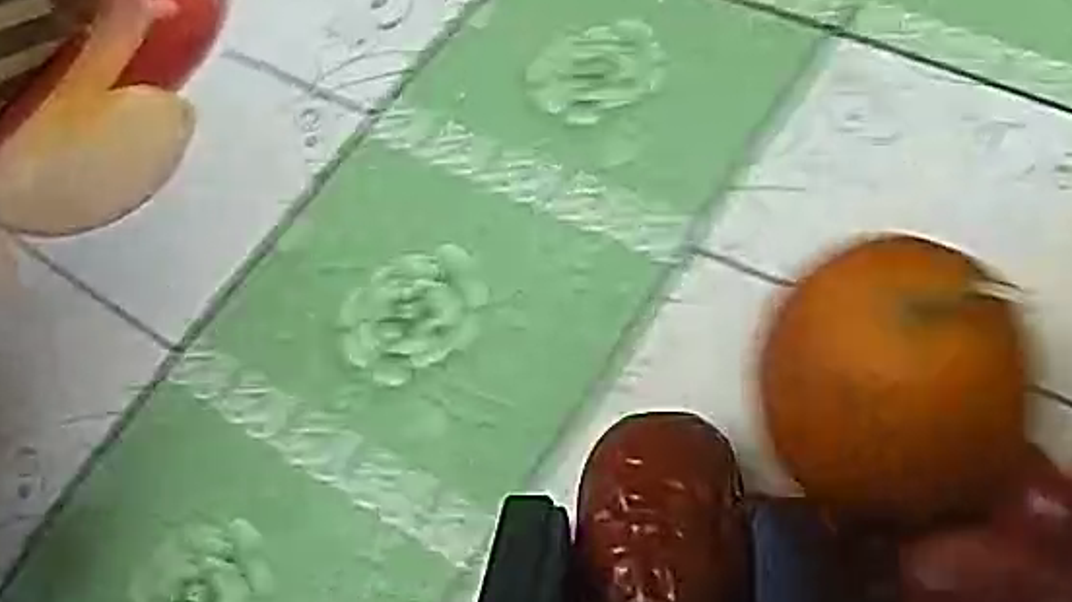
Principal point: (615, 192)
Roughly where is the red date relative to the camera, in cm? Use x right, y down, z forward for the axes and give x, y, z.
[0.0, 3.2, 11.7]
